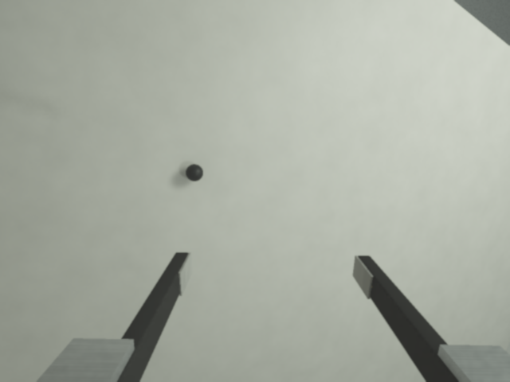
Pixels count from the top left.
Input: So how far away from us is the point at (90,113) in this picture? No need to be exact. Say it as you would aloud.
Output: three hundred fifty-eight millimetres
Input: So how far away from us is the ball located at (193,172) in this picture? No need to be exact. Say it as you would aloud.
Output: three hundred ninety-seven millimetres
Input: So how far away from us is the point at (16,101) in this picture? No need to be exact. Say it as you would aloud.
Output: three hundred twenty-eight millimetres
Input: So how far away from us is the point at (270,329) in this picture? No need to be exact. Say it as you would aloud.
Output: five hundred fifty-one millimetres
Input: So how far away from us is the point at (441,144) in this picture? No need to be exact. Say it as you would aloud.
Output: six hundred ten millimetres
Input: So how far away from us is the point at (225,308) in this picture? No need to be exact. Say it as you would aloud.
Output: five hundred one millimetres
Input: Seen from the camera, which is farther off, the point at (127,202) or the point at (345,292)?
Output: the point at (345,292)
